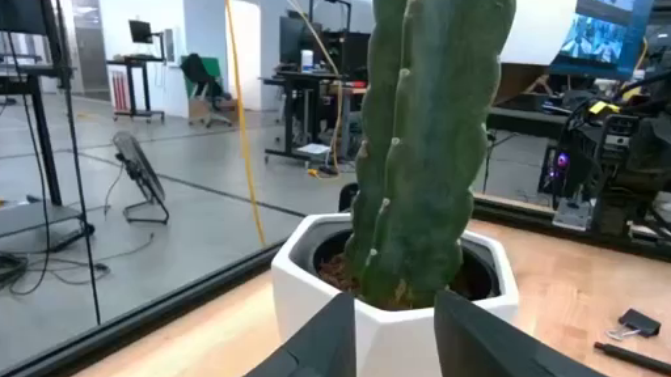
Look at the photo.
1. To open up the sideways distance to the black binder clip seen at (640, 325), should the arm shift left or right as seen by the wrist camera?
Left
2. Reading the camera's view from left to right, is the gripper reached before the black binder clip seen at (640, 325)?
Yes
